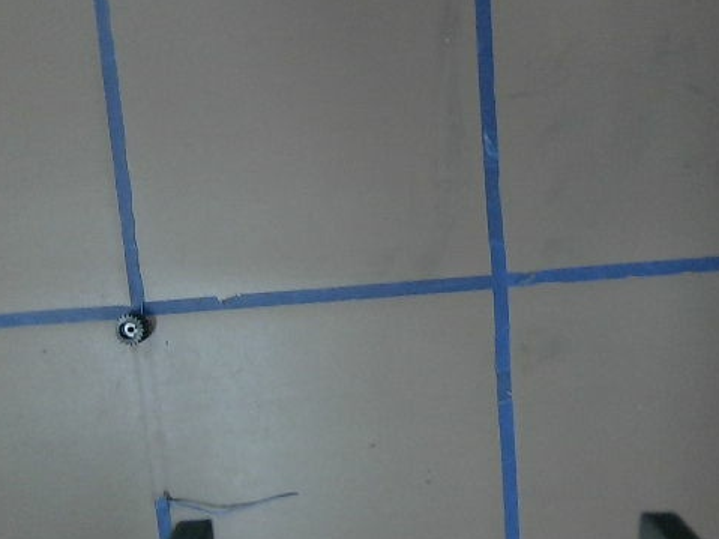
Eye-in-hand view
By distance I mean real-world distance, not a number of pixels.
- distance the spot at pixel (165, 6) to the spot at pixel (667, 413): 0.42 meters.
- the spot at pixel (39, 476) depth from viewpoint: 0.49 meters.
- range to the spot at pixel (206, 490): 0.49 meters.
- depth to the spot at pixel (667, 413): 0.47 meters.
